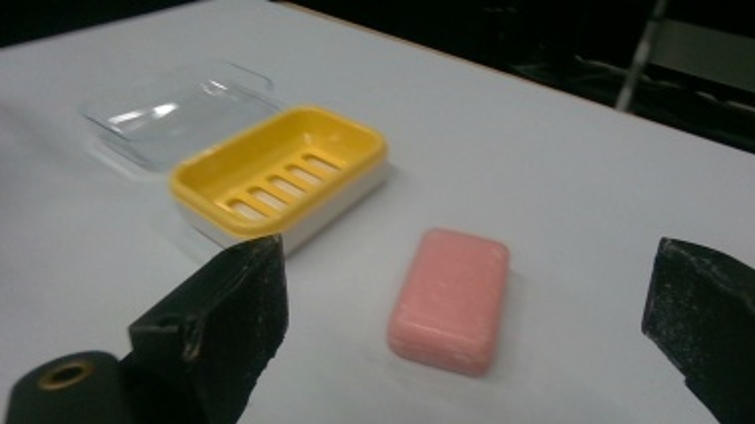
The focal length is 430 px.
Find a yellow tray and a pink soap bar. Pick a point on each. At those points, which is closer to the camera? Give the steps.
Yellow tray: at (267, 184), depth ≈ 30.6 cm
Pink soap bar: at (445, 321), depth ≈ 20.9 cm
Compare the depths: 20.9 < 30.6
Answer: pink soap bar
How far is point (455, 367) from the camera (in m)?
0.21
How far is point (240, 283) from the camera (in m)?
0.07
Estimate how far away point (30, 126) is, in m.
0.37
